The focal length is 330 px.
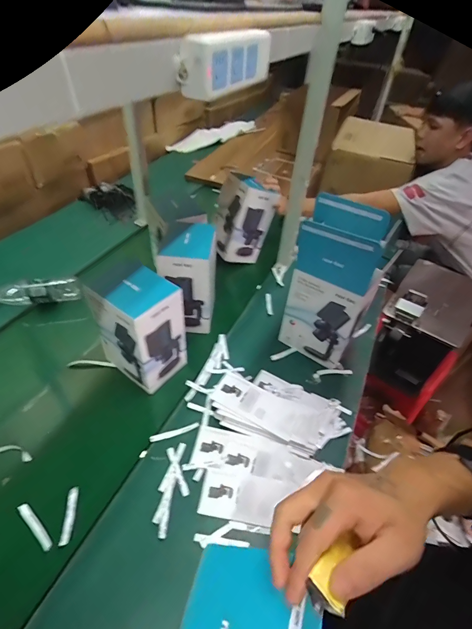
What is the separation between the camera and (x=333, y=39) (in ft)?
2.119

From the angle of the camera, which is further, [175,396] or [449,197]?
[449,197]

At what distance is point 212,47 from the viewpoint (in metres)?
0.315

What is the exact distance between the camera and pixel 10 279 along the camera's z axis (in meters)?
1.091

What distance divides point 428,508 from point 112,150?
1688 millimetres

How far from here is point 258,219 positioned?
0.975 meters

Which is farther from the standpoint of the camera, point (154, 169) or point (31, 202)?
point (154, 169)

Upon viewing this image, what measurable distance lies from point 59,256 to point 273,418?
3.142 feet

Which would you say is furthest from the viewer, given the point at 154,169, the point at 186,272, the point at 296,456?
the point at 154,169

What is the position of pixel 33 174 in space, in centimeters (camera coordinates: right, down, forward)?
(-69.8, -48.4, 112.7)

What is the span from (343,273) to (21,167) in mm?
1112

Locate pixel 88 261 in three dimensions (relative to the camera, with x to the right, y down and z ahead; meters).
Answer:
(-0.541, -0.196, 1.194)

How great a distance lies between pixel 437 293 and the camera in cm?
117.5

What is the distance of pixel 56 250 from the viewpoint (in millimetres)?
1146

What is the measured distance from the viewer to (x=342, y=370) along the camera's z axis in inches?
31.03

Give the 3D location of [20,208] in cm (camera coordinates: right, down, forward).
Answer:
(-76.0, -37.3, 115.1)

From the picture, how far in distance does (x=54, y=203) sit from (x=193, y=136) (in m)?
0.878

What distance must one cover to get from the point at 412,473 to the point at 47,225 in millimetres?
1233

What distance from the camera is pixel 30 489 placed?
61.0 centimetres

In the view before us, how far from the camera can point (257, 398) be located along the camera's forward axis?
67.8 cm

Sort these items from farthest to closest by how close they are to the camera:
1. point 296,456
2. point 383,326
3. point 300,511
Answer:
1. point 383,326
2. point 296,456
3. point 300,511

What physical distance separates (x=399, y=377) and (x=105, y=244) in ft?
3.718

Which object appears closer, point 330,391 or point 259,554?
point 259,554
